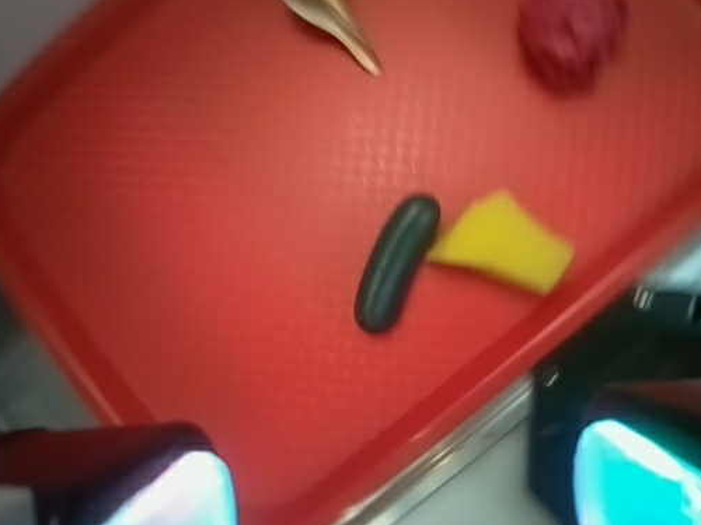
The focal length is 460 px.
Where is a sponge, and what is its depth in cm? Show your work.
Position in the image: (497, 241)
Edge pixels: (459, 218), (549, 292)
Size in pixels = √((549 − 459)² + (292 − 218)²) = 117 px
Actual size ≈ 5.1 cm
Depth = focal length × actual size / size in pixels = 460 × 5.1 / 117 = 20.1 cm
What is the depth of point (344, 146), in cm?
23.2
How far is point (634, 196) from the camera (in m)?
0.23
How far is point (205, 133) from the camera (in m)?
0.23
